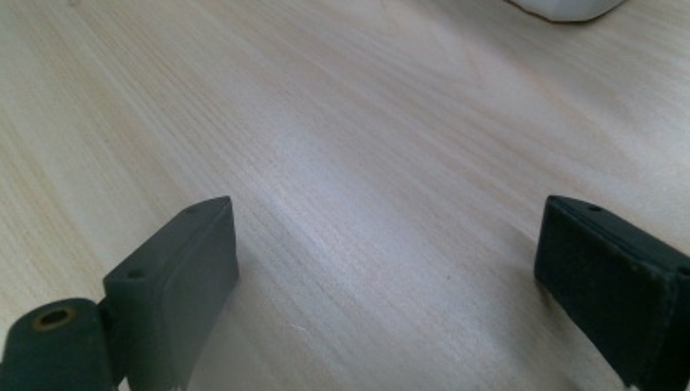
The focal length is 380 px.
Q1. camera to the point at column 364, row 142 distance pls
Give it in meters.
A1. About 0.12 m

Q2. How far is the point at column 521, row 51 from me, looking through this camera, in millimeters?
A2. About 140 mm

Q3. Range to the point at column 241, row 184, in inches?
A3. About 5 in

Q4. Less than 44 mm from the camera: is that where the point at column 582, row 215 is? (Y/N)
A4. N

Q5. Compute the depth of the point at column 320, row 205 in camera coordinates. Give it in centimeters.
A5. About 11 cm

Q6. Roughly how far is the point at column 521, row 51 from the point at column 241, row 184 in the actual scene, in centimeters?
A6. About 11 cm

